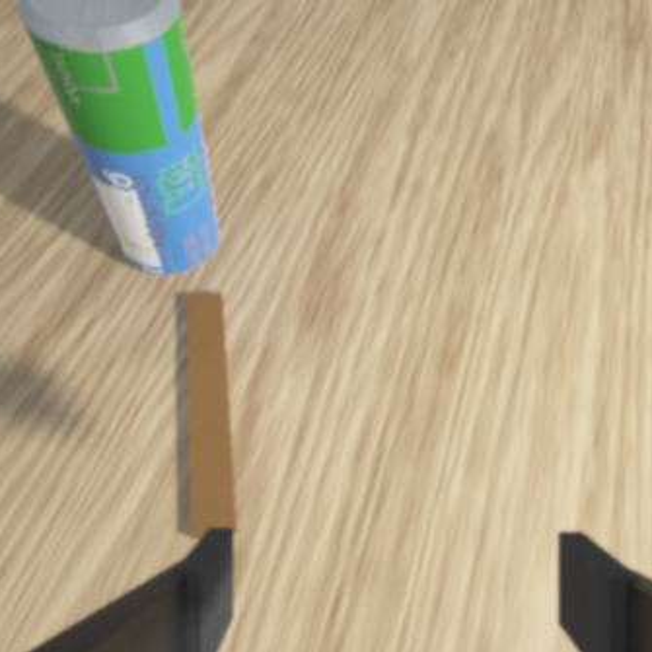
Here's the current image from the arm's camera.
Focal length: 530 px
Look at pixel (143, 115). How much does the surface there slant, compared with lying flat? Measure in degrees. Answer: 90
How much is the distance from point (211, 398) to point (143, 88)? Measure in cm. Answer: 13.3
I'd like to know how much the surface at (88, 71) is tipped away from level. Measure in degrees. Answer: 90
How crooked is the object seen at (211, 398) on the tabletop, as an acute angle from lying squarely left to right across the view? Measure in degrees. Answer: 82
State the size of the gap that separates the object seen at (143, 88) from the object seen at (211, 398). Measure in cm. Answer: 1.4
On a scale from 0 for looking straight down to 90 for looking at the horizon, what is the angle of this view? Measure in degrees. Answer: 30
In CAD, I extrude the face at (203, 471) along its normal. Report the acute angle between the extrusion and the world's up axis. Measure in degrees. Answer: 0
